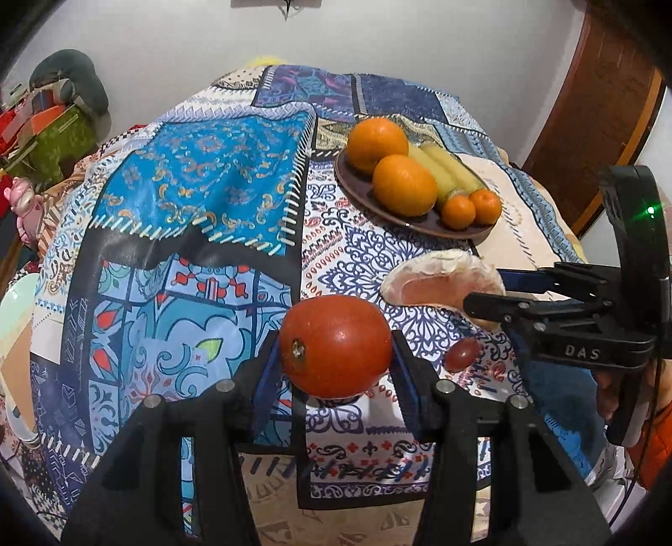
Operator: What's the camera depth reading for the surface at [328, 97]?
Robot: 0.434 metres
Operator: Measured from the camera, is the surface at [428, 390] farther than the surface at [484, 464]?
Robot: no
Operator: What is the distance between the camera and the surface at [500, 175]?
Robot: 0.350 metres
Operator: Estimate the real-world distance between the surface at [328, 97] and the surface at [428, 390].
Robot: 0.530 metres
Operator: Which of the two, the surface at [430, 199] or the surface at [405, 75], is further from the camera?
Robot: the surface at [405, 75]
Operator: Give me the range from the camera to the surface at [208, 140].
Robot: 0.237 metres
